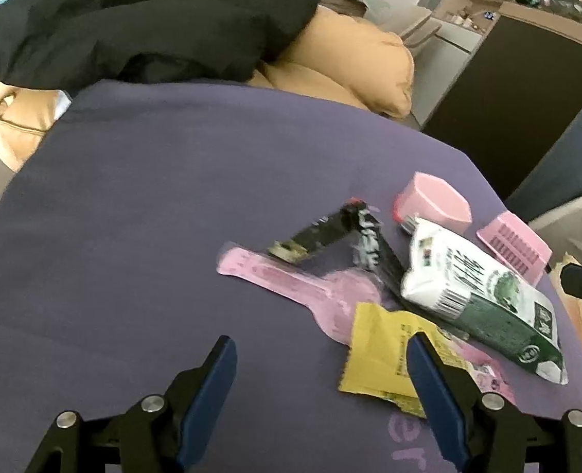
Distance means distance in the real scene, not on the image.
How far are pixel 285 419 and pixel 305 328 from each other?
0.050 m

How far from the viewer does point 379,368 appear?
0.136m

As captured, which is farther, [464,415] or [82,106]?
[82,106]

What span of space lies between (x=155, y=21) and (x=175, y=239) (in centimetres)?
27.1

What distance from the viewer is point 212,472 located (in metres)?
0.098

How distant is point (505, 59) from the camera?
0.526 m

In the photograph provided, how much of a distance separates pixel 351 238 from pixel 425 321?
82mm

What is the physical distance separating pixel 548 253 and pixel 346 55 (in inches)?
17.66

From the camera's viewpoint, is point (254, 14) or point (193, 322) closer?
point (193, 322)

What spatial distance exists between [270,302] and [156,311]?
6.0 centimetres

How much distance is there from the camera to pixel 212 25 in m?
0.297

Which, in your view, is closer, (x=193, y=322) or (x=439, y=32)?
(x=193, y=322)

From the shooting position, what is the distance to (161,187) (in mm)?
199

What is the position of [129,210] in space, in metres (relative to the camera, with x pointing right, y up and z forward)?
(-0.101, 0.018, 0.178)

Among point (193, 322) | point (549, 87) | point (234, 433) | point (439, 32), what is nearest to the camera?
point (234, 433)

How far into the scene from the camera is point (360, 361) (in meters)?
0.138

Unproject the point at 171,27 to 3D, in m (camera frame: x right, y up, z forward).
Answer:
(-0.135, 0.230, 0.274)

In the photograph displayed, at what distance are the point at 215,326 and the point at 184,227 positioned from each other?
66mm

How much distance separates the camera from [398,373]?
13.3cm

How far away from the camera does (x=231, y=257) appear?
0.176 metres

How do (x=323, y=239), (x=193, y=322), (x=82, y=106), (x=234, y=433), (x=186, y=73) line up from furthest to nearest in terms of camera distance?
(x=186, y=73) > (x=82, y=106) > (x=323, y=239) > (x=193, y=322) > (x=234, y=433)

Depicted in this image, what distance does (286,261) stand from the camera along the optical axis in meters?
0.183

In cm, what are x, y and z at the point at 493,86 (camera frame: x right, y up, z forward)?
(45.6, 36.5, 56.4)
